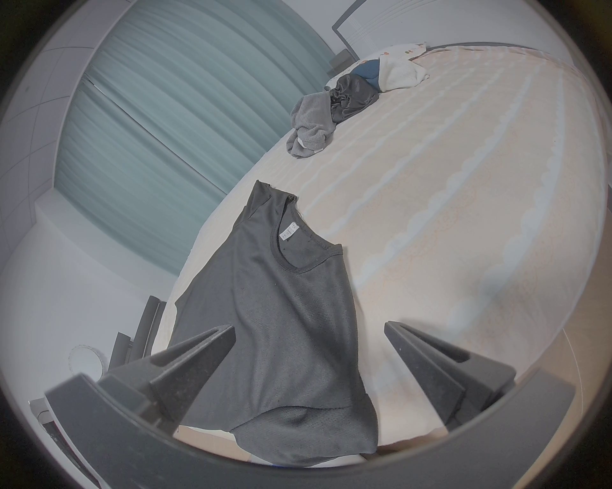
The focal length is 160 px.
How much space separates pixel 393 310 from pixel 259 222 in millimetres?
311

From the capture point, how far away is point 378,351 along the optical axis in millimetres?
100

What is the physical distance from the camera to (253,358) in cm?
16.3

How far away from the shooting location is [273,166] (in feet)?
2.09

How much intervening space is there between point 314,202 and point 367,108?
0.36 meters

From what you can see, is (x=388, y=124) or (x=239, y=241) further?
(x=239, y=241)

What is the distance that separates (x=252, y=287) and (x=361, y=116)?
1.524ft

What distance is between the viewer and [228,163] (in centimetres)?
138.1

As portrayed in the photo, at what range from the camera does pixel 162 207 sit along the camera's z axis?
147.1cm

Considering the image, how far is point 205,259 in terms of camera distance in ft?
1.88

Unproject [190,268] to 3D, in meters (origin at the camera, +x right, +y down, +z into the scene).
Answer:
(-0.601, 0.124, 0.747)

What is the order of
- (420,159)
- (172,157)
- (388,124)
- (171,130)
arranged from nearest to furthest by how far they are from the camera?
1. (420,159)
2. (388,124)
3. (171,130)
4. (172,157)

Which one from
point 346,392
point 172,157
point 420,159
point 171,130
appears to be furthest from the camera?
point 172,157

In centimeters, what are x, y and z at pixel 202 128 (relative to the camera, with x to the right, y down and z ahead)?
(-91.6, -103.2, 112.5)

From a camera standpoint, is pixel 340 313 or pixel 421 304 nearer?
pixel 421 304

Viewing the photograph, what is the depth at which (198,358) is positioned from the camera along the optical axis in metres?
0.06

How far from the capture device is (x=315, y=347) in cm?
12.7

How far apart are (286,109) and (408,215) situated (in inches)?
62.98

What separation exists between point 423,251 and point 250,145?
1.63 m

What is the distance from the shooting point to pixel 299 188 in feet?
1.07

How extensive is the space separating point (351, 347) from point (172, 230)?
90.22 inches

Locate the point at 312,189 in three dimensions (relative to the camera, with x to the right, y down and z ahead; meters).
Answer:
(0.013, -0.101, 0.291)

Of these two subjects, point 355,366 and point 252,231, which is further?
point 252,231
